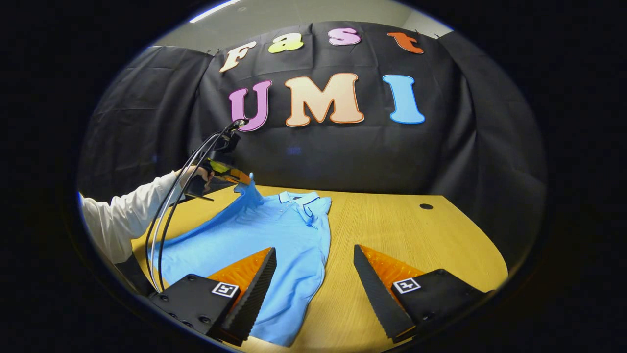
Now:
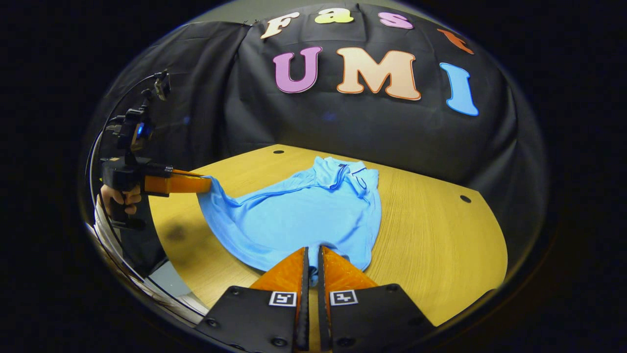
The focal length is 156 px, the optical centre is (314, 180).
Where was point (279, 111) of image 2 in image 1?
[236, 150]
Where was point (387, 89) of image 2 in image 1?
[331, 116]
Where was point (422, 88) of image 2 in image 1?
[365, 107]
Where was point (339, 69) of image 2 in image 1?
[287, 102]
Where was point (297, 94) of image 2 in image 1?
[251, 132]
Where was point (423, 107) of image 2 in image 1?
[367, 127]
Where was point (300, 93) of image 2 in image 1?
[253, 131]
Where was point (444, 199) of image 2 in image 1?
[401, 211]
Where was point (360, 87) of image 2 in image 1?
[307, 119]
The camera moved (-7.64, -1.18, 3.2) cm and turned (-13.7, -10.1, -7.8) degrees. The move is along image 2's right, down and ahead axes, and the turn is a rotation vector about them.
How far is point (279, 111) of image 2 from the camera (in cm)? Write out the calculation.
Same point in image 1: (236, 150)
Lens distortion: too large to triangulate
Estimated depth ≈ 78.1 cm
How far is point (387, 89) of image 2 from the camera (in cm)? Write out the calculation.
Same point in image 1: (331, 116)
Lens distortion: too large to triangulate
Estimated depth ≈ 50.2 cm
